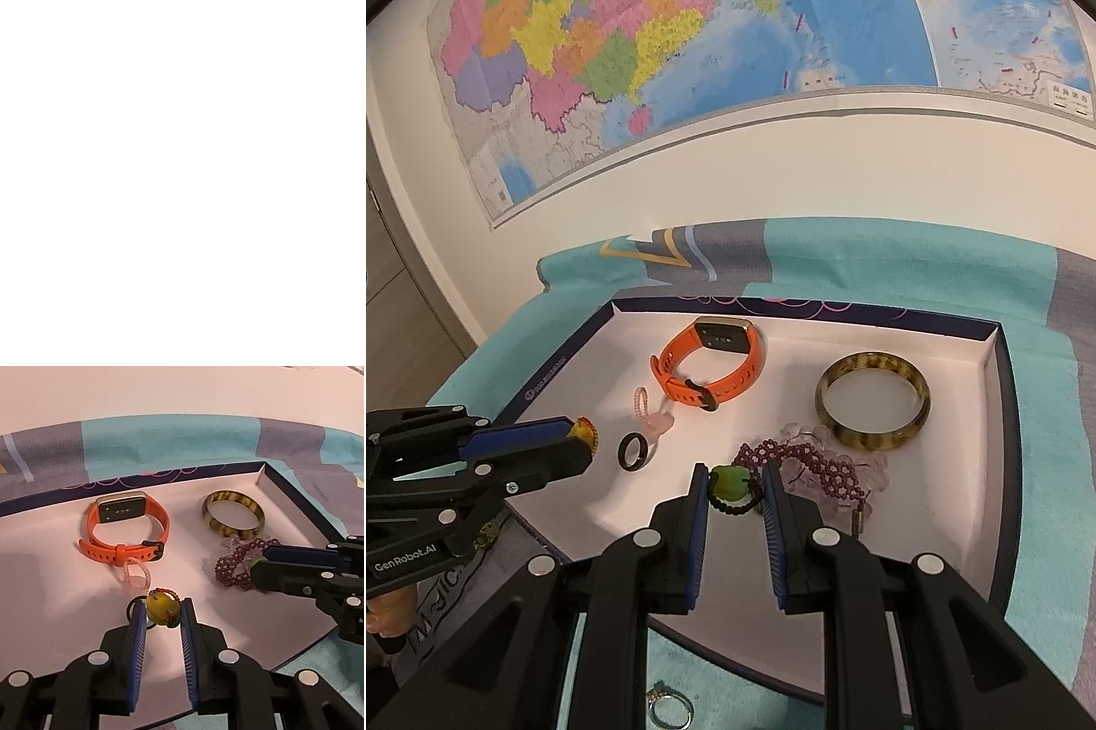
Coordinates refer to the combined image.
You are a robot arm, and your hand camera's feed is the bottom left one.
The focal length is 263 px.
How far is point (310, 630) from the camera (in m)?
0.167
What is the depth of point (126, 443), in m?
0.301
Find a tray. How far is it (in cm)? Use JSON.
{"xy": [22, 589], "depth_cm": 17.1}
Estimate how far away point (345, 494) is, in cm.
30.9
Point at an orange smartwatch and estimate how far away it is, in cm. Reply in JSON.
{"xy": [125, 526], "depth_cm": 22.4}
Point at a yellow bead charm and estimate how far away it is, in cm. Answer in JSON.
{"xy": [162, 607], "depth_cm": 12.4}
